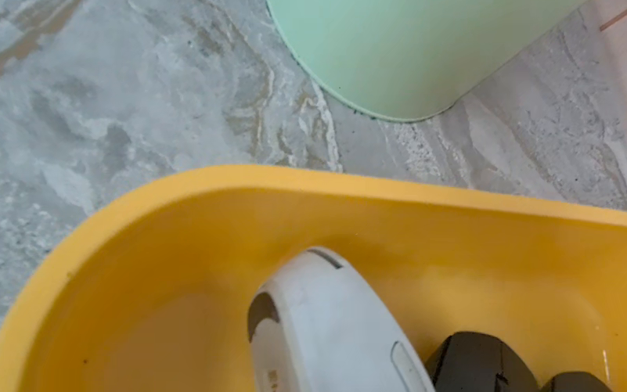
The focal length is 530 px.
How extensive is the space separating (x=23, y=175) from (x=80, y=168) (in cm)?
1.4

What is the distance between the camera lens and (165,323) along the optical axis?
177 mm

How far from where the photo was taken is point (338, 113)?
0.222m

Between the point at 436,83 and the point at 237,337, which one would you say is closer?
the point at 237,337

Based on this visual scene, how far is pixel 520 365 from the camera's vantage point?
19.1cm

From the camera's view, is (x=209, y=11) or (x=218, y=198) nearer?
(x=218, y=198)

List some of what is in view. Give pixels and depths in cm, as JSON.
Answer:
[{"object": "yellow storage box", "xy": [54, 386], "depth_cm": 13.4}]

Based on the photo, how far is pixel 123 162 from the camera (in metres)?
0.193

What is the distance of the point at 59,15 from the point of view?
200 millimetres

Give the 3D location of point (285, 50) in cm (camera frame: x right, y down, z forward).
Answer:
(-0.8, -5.3, 22.2)

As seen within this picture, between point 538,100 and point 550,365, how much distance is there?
0.131 meters

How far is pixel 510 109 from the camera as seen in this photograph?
257mm

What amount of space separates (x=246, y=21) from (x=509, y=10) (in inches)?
4.13

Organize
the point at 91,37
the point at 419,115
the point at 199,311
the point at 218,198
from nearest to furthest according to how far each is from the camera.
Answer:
1. the point at 218,198
2. the point at 199,311
3. the point at 91,37
4. the point at 419,115

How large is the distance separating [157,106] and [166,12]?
3.4 cm

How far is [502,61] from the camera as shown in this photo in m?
0.193

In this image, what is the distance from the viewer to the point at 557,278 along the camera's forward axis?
221 mm

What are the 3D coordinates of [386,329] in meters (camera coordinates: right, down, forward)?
(0.020, 0.033, 0.139)
